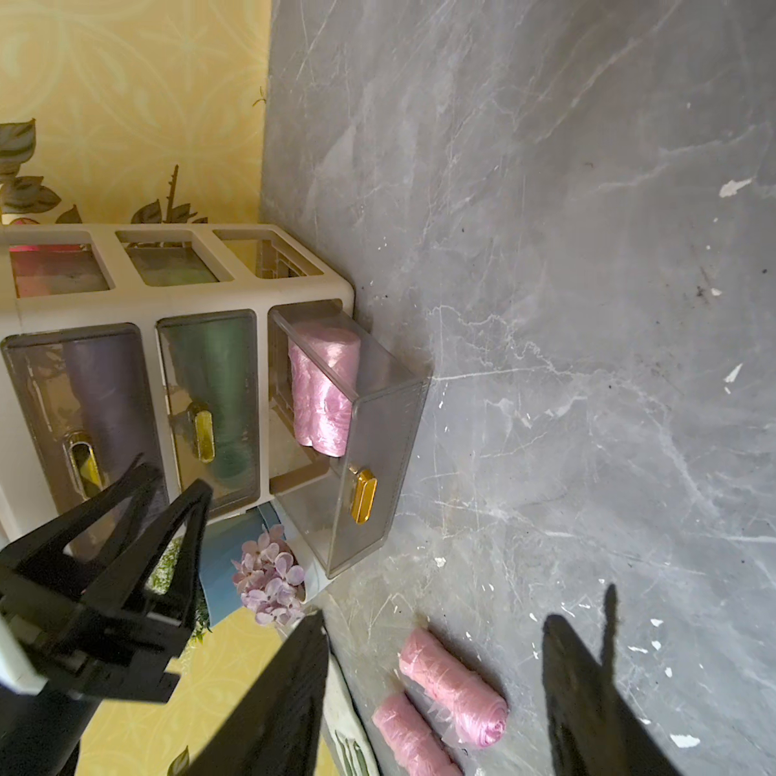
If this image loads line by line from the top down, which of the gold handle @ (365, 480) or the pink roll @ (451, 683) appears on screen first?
The gold handle.
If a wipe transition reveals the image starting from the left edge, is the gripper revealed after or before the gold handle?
After.
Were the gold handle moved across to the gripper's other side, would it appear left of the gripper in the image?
No.
